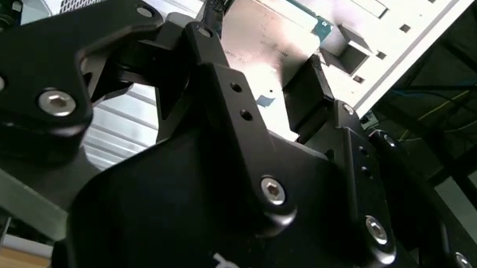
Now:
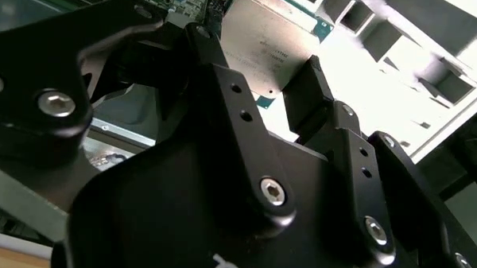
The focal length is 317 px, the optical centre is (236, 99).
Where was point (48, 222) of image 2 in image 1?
on the gripper
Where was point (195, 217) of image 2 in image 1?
on the gripper
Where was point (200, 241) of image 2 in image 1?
on the gripper
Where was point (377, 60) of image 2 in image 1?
hidden
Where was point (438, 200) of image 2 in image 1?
on the gripper
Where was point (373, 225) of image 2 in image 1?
on the gripper
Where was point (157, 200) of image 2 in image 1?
on the gripper
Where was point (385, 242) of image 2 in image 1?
on the gripper
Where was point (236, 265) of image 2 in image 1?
on the gripper
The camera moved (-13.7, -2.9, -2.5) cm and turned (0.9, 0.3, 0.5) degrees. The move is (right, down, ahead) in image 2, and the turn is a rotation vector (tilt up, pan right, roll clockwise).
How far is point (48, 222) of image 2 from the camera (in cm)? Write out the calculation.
Match in image 1: it moves with the camera, so can't triangulate
Estimated depth ≈ 6.1 cm
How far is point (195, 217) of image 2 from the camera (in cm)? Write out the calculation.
Match in image 1: it moves with the camera, so can't triangulate
Estimated depth ≈ 6.3 cm
